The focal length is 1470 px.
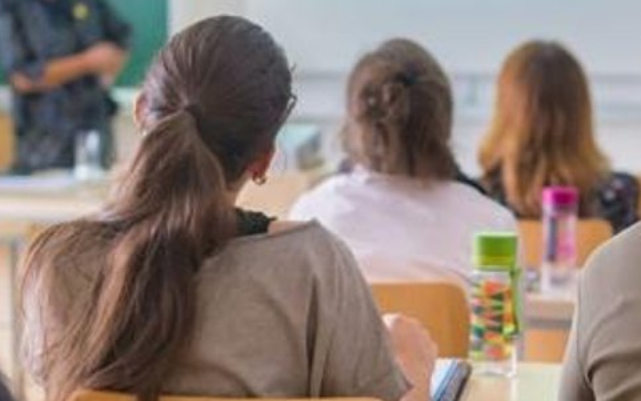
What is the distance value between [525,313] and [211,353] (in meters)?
1.23

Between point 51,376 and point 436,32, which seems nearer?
point 51,376

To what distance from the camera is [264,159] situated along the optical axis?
200 cm

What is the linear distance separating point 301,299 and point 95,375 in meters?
0.27

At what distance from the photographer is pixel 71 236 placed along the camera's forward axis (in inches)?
75.0

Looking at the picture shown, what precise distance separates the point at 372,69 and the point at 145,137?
1116 mm

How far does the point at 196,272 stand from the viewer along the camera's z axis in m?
1.84

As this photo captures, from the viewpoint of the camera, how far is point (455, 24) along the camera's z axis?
6.10 meters

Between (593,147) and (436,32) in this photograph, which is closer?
(593,147)

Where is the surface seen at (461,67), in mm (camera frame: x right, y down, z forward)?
(593, -559, 6130)

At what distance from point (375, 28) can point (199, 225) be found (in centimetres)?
440

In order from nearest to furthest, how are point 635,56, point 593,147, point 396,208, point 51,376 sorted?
1. point 51,376
2. point 396,208
3. point 593,147
4. point 635,56

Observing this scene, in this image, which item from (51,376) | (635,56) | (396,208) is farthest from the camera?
(635,56)

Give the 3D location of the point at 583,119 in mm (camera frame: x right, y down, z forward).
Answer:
(624, -193, 3477)

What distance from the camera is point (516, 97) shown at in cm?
348

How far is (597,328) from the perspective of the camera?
177 cm

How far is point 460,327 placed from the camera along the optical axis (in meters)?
2.53

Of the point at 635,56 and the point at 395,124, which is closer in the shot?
the point at 395,124

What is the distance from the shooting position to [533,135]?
345cm

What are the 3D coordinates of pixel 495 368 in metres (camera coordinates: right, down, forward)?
(0.28, 0.27, 2.36)

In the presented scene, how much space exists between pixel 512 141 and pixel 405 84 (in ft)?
2.06

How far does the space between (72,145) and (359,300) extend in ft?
12.9

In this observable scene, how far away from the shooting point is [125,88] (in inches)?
254
